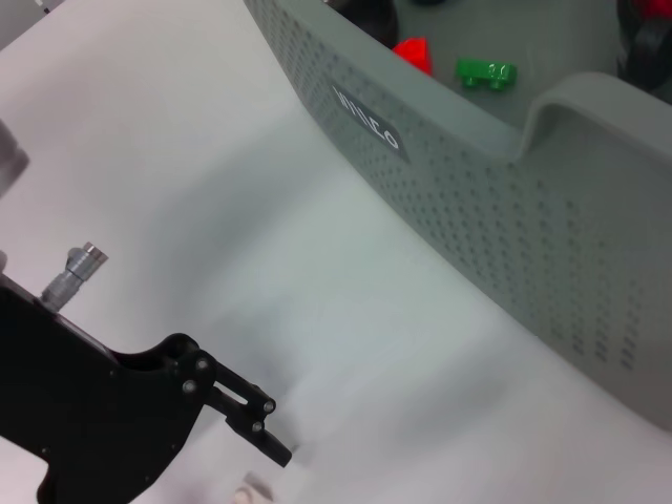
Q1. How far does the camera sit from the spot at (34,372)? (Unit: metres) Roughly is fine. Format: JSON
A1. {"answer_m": 0.19}

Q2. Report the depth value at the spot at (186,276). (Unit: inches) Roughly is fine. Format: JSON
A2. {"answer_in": 15}

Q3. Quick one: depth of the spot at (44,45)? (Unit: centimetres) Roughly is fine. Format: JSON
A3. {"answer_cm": 55}

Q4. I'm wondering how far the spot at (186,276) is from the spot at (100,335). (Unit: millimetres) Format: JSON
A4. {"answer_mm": 60}

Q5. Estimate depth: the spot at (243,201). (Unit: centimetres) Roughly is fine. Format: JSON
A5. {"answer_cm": 39}

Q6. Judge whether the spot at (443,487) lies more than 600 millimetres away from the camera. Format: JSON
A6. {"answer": false}

